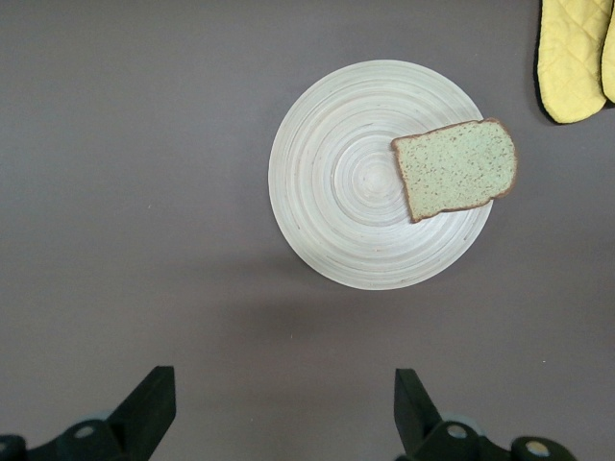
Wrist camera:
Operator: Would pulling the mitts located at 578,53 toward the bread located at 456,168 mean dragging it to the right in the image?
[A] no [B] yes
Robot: [A]
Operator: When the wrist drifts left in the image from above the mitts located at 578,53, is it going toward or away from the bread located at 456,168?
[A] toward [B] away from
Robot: [A]
